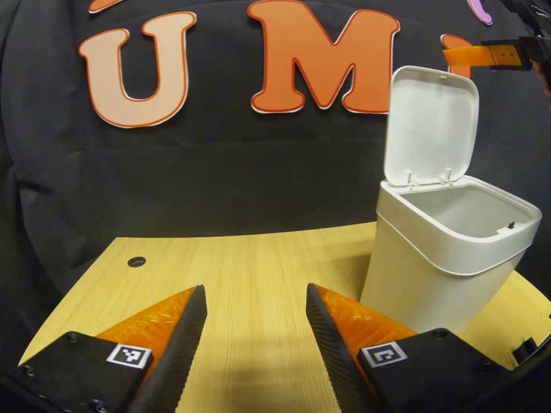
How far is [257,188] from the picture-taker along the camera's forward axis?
0.62 metres

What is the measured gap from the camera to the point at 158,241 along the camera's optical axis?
68.2cm

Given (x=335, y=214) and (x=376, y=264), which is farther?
(x=335, y=214)

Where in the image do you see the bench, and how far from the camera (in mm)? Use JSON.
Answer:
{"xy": [254, 272], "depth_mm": 567}

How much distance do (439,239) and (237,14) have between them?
57.1 cm

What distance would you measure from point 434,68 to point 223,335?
880 mm

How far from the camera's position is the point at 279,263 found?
59.9 cm

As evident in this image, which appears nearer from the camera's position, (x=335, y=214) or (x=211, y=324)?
(x=211, y=324)

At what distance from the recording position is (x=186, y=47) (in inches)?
15.26

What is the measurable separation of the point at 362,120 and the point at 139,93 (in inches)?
20.96

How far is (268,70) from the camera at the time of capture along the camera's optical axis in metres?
0.45

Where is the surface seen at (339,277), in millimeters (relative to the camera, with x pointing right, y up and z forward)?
(157, -197, 558)

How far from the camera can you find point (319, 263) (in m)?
0.60

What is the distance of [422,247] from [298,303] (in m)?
0.33

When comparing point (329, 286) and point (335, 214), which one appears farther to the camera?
point (335, 214)

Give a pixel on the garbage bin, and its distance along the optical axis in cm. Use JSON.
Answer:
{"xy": [437, 272], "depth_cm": 21.7}

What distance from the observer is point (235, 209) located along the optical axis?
65.1cm

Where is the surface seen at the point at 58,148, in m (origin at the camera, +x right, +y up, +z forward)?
(-0.556, 0.155, 0.430)

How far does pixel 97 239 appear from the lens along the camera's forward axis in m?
0.62
